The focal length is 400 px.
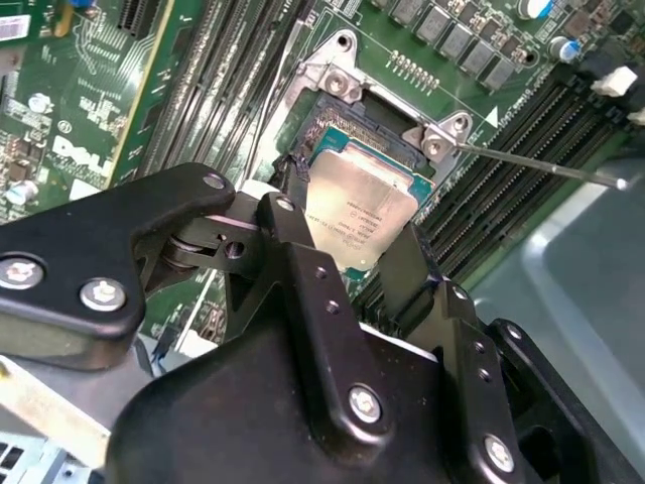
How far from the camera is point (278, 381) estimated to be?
6.8cm

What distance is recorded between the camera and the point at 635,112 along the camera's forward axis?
0.473 feet

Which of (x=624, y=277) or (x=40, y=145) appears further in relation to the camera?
(x=40, y=145)

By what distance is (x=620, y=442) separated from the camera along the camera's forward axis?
0.12 metres

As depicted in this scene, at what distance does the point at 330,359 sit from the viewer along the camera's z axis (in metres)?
0.07

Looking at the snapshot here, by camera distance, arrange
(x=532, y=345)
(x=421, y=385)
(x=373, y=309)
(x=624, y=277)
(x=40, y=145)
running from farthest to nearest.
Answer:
(x=373, y=309), (x=40, y=145), (x=624, y=277), (x=532, y=345), (x=421, y=385)

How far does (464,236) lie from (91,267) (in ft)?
0.53

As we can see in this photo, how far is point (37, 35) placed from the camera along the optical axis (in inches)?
4.99

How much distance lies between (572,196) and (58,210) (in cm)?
19.2

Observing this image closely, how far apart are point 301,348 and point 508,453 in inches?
1.61

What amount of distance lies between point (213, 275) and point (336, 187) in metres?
0.09

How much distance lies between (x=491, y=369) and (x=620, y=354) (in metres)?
0.07

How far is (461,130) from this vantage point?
162 millimetres

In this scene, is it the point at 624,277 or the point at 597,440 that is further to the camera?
the point at 624,277

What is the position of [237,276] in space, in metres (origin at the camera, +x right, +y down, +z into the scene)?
(-0.024, 0.011, 0.113)

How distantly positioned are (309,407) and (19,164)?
7.06 inches

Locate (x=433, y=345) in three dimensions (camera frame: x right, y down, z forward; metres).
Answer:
(0.029, 0.028, 0.104)

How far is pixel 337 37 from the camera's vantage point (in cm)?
14.4

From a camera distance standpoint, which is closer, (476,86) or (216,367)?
(216,367)

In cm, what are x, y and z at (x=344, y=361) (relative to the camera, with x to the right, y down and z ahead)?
(0.4, 2.1, 6.9)

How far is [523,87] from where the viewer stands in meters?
0.15

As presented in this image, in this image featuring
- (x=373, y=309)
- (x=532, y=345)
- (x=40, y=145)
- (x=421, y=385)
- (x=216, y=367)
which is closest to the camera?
(x=216, y=367)

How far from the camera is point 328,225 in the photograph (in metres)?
0.15
